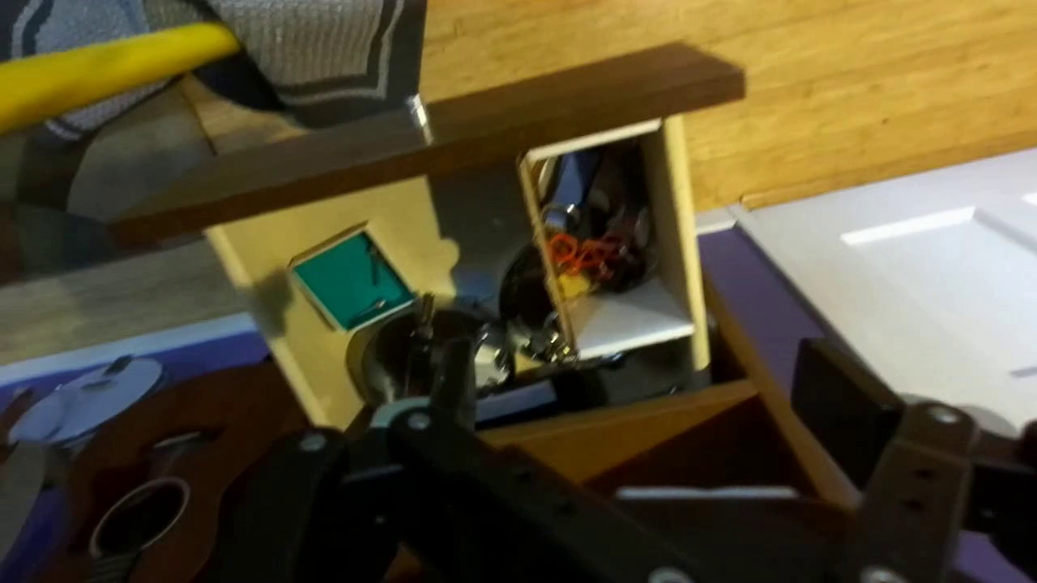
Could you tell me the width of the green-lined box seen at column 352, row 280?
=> approximately 0.067 m
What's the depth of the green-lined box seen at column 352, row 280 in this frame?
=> approximately 0.460 m
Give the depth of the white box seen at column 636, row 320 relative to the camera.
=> approximately 0.404 m
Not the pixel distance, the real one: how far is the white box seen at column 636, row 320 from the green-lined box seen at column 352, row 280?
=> approximately 0.218 m
